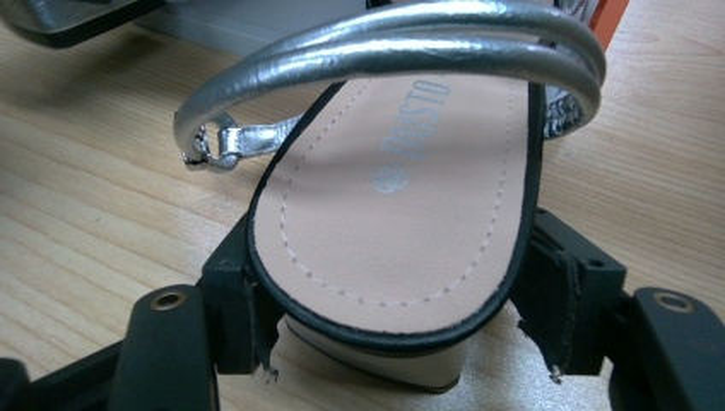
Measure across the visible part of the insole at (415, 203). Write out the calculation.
True size ~ 4.4 cm
Opposite edges: (260, 193), (519, 210)
Size in pixels = sqrt((519 - 260)**2 + (210 - 193)**2) = 260 px
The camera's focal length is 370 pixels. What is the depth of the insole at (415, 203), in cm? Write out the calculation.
Depth = focal length * true size / size in pixels = 370 * 4.4 / 260 = 6.3 cm
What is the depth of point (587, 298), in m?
0.063
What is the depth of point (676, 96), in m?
0.152
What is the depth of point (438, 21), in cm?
5.1
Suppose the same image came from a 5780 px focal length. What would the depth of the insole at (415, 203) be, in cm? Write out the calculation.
Depth = focal length * true size / size in pixels = 5780 * 4.4 / 260 = 97.8 cm
